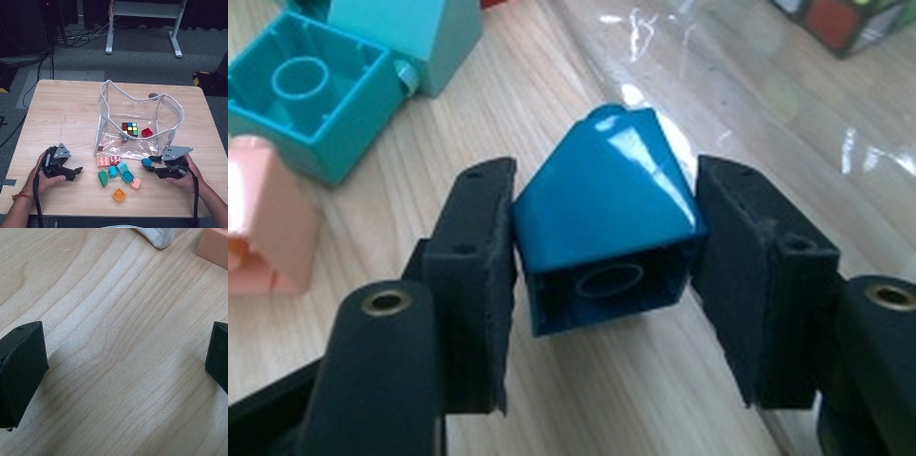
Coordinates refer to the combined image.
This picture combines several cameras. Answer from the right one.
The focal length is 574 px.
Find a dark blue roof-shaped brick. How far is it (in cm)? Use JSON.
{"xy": [607, 208], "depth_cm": 8.4}
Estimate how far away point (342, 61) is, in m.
0.15
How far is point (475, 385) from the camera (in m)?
0.07
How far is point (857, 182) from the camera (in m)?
0.15
